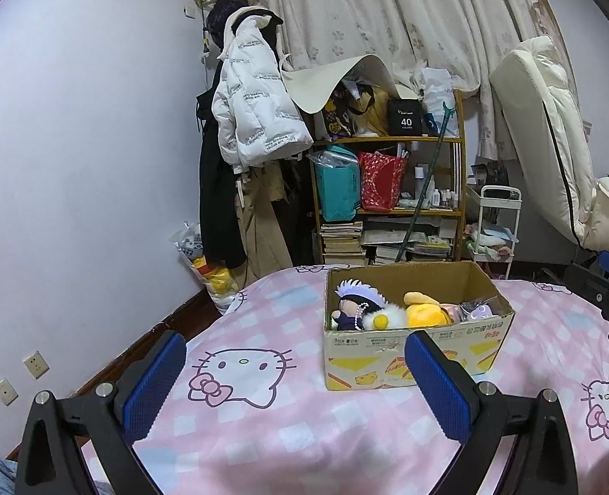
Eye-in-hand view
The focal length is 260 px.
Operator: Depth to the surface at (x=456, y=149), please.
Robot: Estimated at 105.1 cm.
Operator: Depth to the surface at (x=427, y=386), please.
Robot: Estimated at 8.0 cm.
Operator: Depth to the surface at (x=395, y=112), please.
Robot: Estimated at 96.1 cm.
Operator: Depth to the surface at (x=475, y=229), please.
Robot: Estimated at 94.0 cm.
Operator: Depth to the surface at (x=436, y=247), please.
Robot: Estimated at 110.9 cm.
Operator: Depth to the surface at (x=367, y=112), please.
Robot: Estimated at 101.0 cm.
